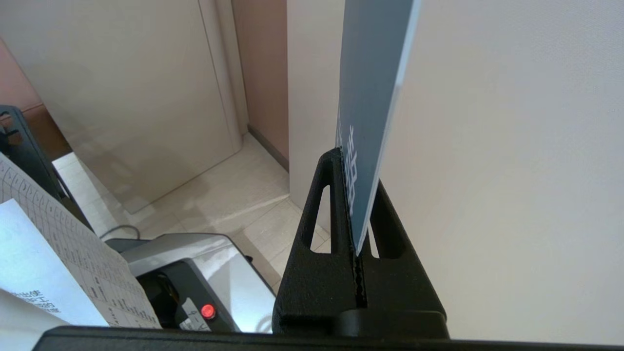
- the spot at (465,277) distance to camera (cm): 59
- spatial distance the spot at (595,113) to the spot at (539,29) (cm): 9
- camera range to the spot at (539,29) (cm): 28
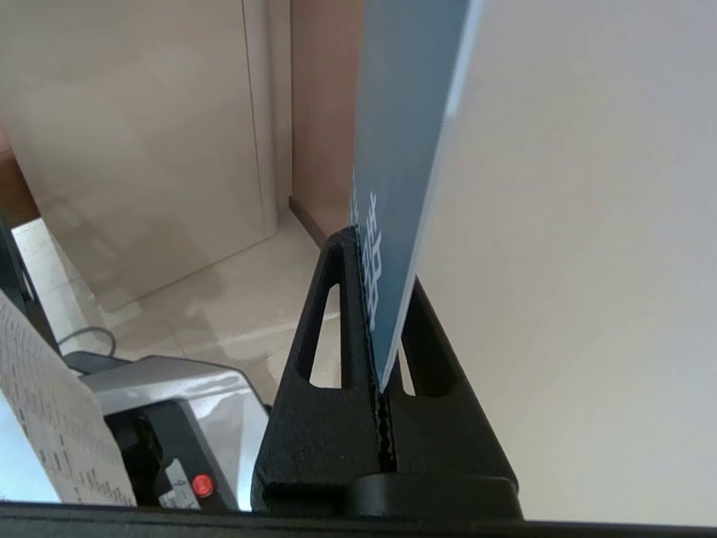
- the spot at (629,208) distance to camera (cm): 37
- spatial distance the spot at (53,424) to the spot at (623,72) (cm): 44
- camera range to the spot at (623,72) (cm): 33
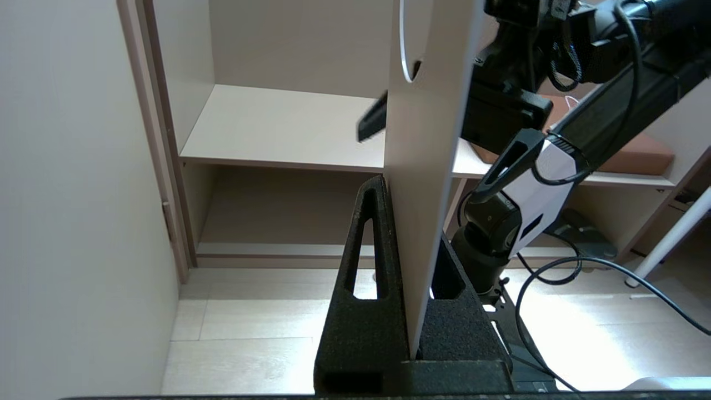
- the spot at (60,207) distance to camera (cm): 42
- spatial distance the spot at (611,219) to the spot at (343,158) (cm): 103
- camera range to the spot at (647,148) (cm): 107
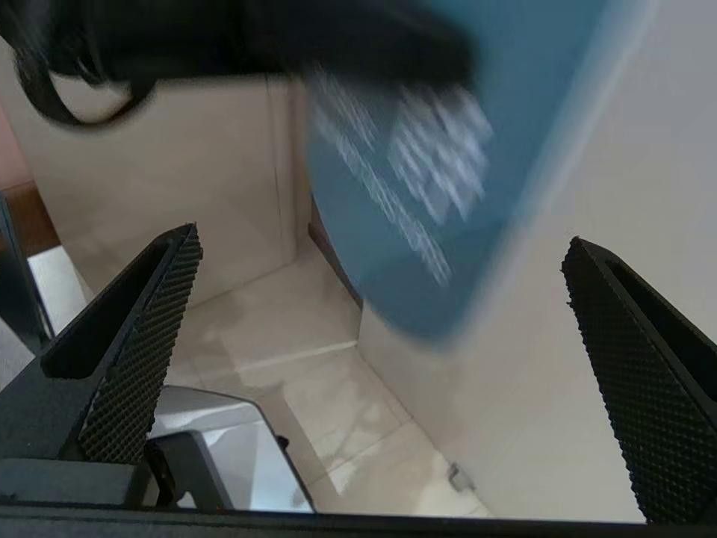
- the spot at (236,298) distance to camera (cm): 112
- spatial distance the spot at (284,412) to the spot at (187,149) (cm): 54
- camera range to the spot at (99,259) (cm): 83
